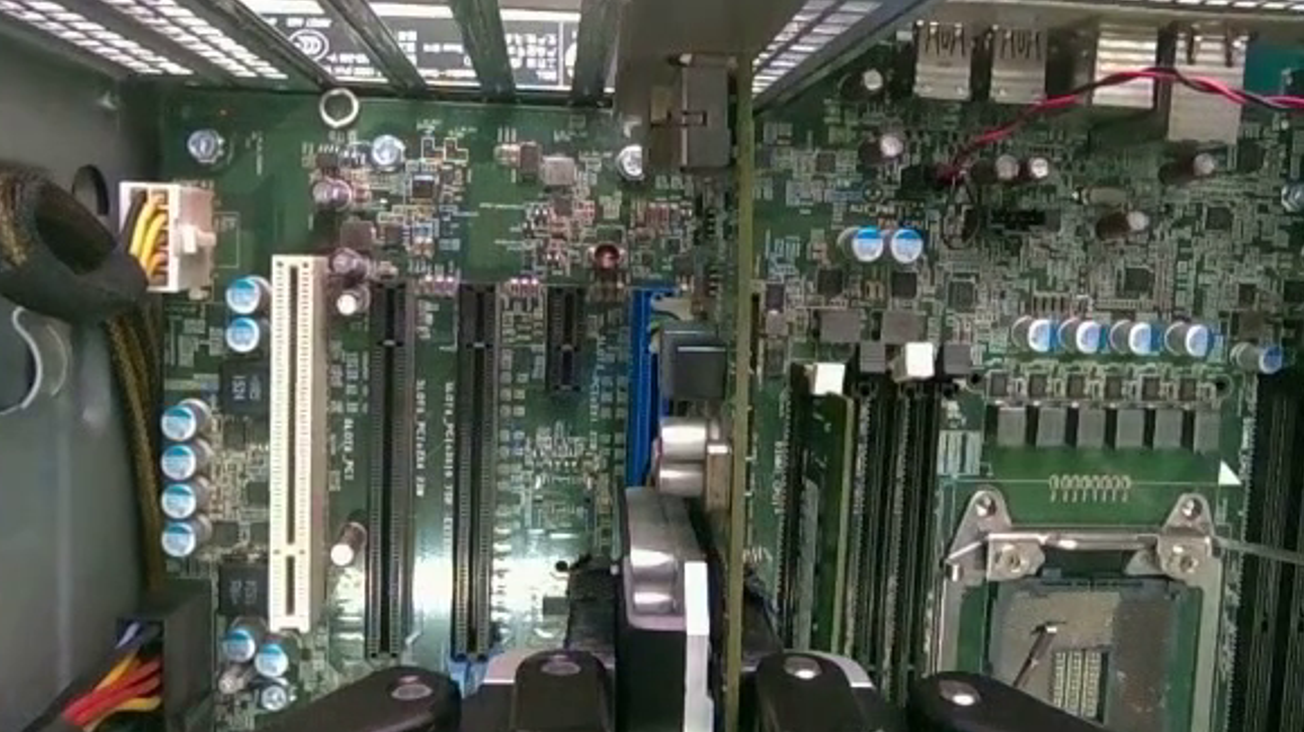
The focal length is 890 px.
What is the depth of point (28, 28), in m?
0.150
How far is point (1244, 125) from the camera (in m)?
0.223
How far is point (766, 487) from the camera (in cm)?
22.0
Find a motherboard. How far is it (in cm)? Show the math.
Position in the image: (1012, 366)
Edges: (165, 375), (1254, 414)
Apparent span = √((1254 - 165)² + (414 - 375)²) = 1090 px
Physical span ≈ 27.4 cm
Depth = focal length · physical span / apparent span = 890 · 27.4 / 1090 = 22.4 cm
